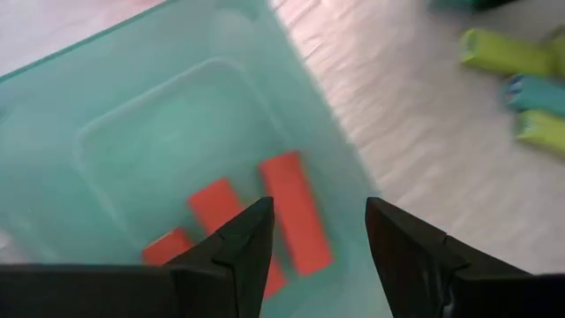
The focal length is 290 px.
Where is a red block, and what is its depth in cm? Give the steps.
Location: (283, 175)
Endpoints: (277, 157), (317, 269)
Size in the image = sqrt((317 - 277)^2 + (269 - 157)^2) = 119 px
Physical size: about 6.9 cm
Depth = focal length * physical size / size in the image = 290 * 6.9 / 119 = 16.8 cm
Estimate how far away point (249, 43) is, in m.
0.185
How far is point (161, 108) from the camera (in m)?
0.171
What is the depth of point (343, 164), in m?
0.201
